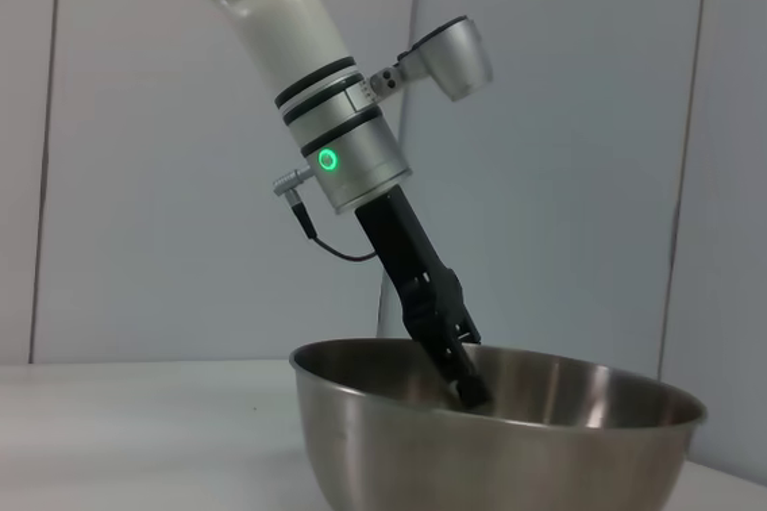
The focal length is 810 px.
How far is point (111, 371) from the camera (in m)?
0.818
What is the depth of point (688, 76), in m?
0.699
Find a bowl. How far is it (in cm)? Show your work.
Location: (538, 488)
Edges: (305, 442), (672, 486)
Span in the image = √((672 - 305)² + (486 - 442)²) = 370 px
Real span ≈ 17.8 cm
Distance = focal length × real span / span in the image = 810 × 17.8 / 370 = 39.0 cm
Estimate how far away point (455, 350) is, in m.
0.504
